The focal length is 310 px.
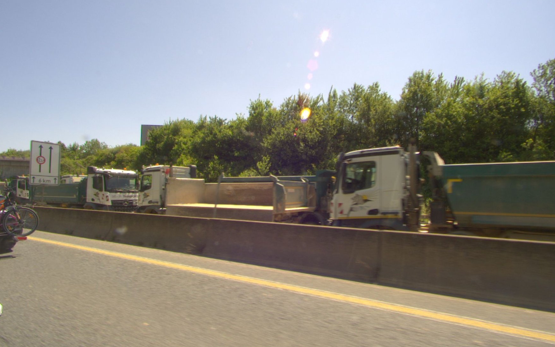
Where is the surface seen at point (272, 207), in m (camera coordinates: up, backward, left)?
(-1.35, -12.77, 0.23)

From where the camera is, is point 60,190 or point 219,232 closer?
point 219,232

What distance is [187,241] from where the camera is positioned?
7612 mm

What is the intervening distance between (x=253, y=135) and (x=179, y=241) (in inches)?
1538

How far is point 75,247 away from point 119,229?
4.67ft

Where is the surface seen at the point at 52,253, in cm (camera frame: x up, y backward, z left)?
(-178, -723, 525)

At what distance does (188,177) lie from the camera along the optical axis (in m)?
16.1

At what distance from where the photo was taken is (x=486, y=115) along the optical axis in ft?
89.3

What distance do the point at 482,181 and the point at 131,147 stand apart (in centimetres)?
6890

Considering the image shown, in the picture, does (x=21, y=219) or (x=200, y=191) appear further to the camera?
(x=200, y=191)

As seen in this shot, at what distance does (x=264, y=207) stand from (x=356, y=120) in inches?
1020

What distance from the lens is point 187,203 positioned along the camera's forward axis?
49.8 ft

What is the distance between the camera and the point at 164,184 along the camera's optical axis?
48.6ft

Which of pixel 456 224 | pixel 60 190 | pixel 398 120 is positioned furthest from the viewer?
pixel 398 120

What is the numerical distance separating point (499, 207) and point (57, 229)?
13236 mm

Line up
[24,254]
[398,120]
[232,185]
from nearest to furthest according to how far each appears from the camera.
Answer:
[24,254], [232,185], [398,120]

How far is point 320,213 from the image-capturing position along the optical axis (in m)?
13.8

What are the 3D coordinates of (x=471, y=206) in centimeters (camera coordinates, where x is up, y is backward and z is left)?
(-71, -685, -427)

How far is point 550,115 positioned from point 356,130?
17096 millimetres

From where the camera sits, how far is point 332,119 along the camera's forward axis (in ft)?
121

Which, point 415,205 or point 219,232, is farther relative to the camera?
point 415,205

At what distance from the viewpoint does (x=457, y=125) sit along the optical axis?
88.4 ft

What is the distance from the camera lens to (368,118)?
34219 mm
